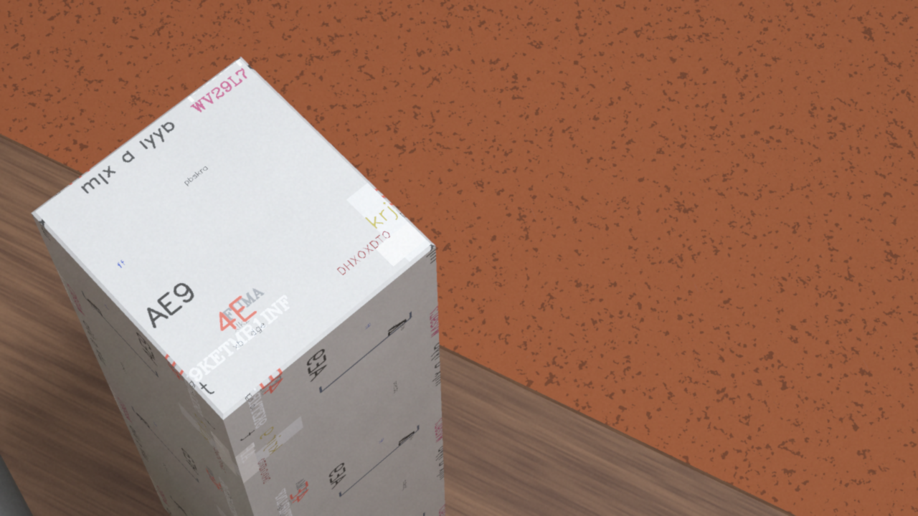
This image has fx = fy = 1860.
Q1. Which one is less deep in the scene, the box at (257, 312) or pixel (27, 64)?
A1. box at (257, 312)

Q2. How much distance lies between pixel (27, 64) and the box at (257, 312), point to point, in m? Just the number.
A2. 1.385

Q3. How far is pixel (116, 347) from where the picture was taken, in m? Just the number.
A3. 0.467

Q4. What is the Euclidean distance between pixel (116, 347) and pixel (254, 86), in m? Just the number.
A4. 0.076

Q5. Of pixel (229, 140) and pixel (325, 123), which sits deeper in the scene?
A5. pixel (325, 123)

